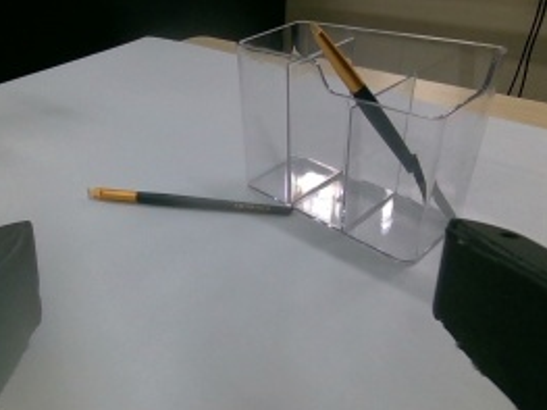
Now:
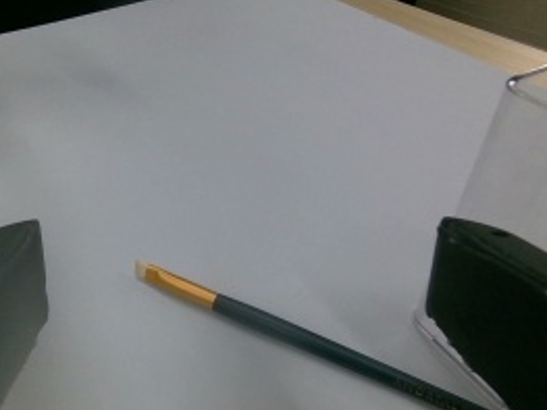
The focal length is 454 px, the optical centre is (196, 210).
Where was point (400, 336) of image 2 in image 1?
[240, 193]
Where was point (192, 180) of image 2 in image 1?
[121, 152]
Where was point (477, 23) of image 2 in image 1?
hidden
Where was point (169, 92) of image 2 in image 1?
[100, 113]
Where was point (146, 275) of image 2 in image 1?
[94, 195]
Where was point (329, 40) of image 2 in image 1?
[205, 71]
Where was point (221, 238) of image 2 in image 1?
[142, 174]
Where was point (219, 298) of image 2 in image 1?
[138, 194]
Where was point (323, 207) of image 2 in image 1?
[200, 151]
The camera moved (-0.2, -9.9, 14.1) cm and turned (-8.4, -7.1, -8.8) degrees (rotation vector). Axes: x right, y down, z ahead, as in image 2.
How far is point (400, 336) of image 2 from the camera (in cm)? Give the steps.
In image 1: (240, 193)
Lens distortion: small
Corrected for the turn = (240, 193) rotated by (8.4, 7.1, 8.8) degrees = (306, 136)
Shift in y = 136 − 336 = -200 px
Pixels from centre = 136 − 210 = -74 px
Depth = (focal length × move down − pixels from centre × move ahead) ÷ shift = (454 × (-9.9) − (-74) × 14.1) ÷ (-200) = (-4494.6 − (-1043.4)) ÷ (-200) = -3451.2 ÷ (-200) = 17.3 cm
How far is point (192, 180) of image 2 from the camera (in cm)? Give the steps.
In image 1: (121, 152)
Lens distortion: small
Corrected for the turn = (121, 152) rotated by (8.4, 7.1, 8.8) degrees = (191, 77)
Shift in y = 77 − 180 = -103 px
Pixels from centre = 77 − 210 = -133 px
Depth = (focal length × move down − pixels from centre × move ahead) ÷ shift = (454 × (-9.9) − (-133) × 14.1) ÷ (-103) = (-4494.6 − (-1875.3)) ÷ (-103) = -2619.3 ÷ (-103) = 25.4 cm
